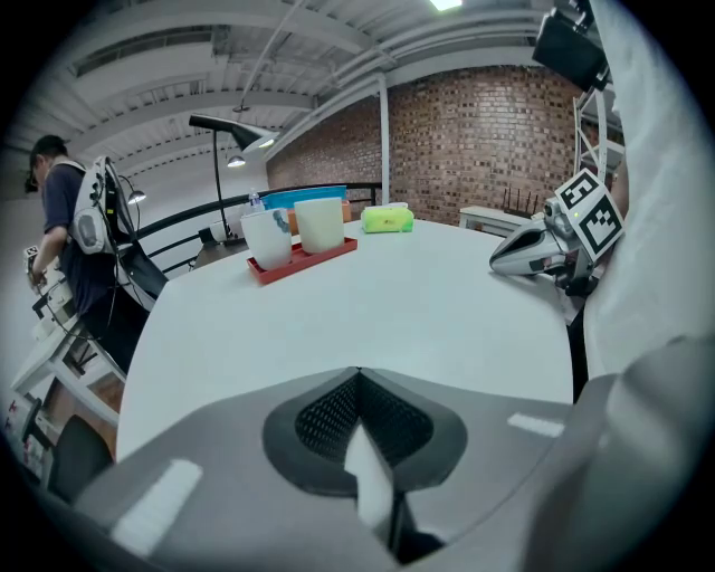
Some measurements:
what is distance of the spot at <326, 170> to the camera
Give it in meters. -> 2.971 m.
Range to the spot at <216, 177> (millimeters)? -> 417 mm.
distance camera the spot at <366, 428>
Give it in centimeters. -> 9.4 cm.
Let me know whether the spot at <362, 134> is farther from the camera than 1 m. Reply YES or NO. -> YES.
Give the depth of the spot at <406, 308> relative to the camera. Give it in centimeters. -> 17.7 cm.
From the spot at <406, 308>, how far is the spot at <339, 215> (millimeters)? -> 224 mm.
